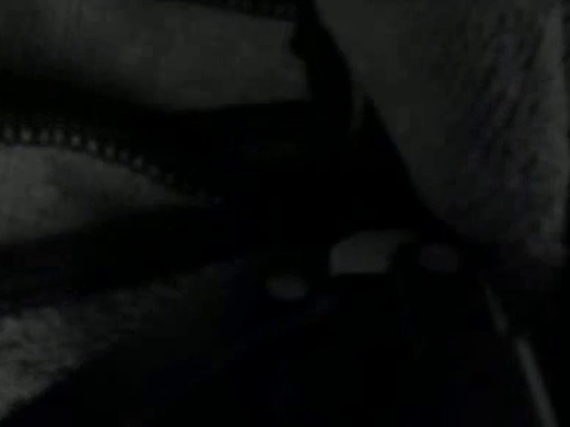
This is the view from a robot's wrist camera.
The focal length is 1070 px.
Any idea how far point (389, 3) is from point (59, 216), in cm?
Roughly 6.5 centimetres.
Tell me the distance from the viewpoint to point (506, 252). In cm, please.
That's 13.5 centimetres.
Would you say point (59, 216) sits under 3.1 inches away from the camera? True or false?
false
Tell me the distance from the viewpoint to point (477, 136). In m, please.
About 0.130 metres.
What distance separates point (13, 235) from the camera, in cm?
Close to 16.5 centimetres.
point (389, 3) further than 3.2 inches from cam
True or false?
true
